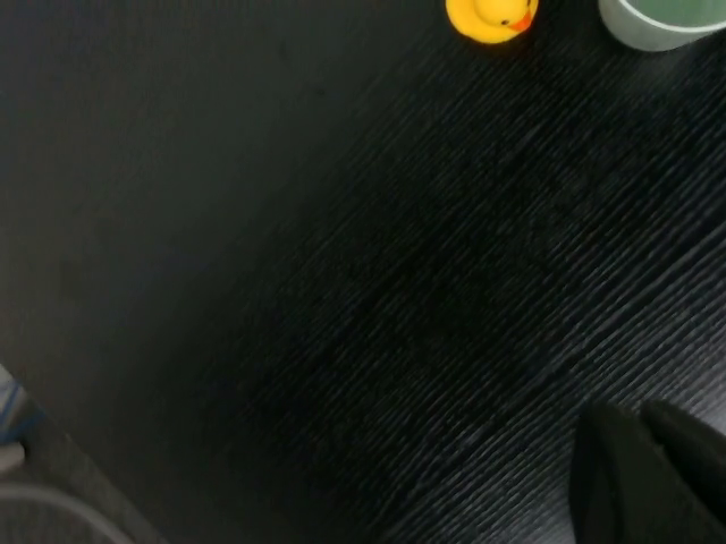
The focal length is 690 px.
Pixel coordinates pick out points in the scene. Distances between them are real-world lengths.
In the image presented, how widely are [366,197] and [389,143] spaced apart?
3.3cm

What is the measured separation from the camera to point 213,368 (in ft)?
1.345

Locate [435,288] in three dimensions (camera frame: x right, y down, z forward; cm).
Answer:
(3.9, 0.5, 38.3)

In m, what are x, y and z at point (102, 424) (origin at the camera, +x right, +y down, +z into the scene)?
(-0.161, 0.090, 0.426)

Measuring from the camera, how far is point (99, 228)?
16.59 inches

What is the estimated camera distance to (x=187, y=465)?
416 millimetres

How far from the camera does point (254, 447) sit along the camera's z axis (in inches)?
16.01

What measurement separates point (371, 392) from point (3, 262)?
24.5 cm

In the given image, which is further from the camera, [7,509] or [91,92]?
[7,509]

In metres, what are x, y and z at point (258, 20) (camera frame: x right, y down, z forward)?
(-0.062, -0.149, 0.401)

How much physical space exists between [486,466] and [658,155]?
18.8cm

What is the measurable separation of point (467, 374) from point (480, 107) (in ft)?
0.482

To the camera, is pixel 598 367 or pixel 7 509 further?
pixel 7 509

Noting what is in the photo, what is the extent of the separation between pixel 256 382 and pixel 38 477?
103.0 centimetres

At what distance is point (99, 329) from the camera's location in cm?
42.4

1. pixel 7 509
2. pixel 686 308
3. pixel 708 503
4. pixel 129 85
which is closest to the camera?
pixel 708 503

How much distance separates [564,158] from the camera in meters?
0.368

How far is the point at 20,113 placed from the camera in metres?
0.430

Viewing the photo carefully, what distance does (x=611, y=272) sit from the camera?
0.365 metres

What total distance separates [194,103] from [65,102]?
0.275 ft

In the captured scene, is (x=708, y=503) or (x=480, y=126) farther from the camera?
(x=480, y=126)

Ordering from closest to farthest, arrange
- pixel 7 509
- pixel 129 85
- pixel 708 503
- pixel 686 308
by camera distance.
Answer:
pixel 708 503
pixel 686 308
pixel 129 85
pixel 7 509

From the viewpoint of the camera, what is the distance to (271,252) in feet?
1.316
